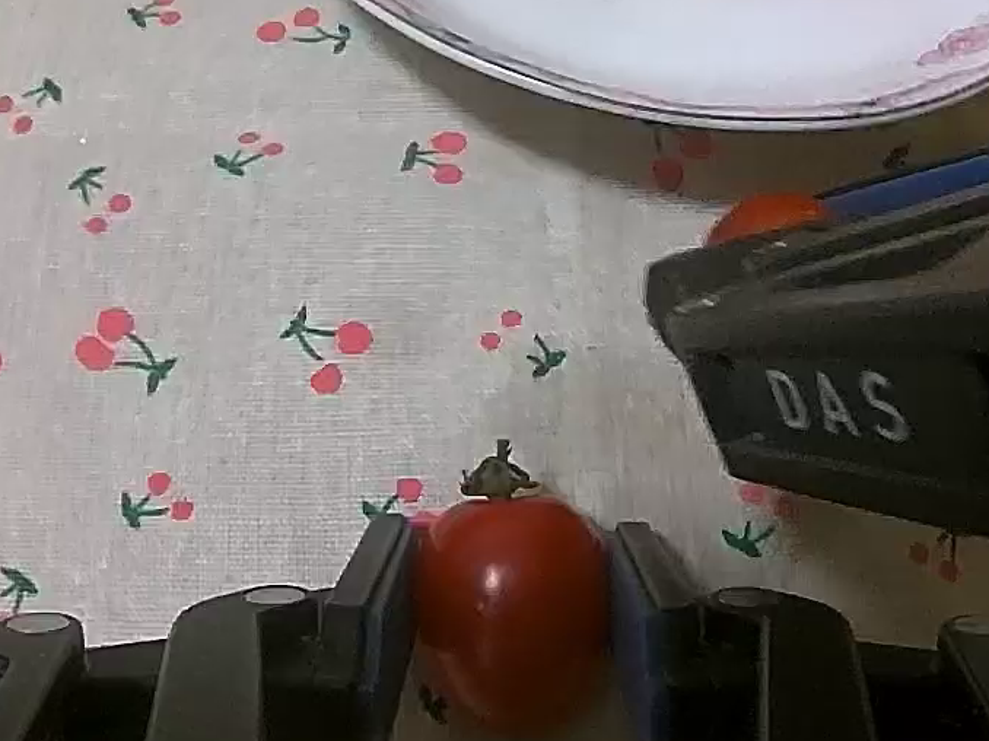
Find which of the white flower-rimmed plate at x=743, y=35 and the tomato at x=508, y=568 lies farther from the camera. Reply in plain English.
Of the white flower-rimmed plate at x=743, y=35 and the tomato at x=508, y=568, the more remote from the camera is the white flower-rimmed plate.
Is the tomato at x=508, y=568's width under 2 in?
Yes.
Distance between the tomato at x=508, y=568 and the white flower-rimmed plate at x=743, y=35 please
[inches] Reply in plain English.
The segment joining the tomato at x=508, y=568 and the white flower-rimmed plate at x=743, y=35 has a length of 5.2 in.
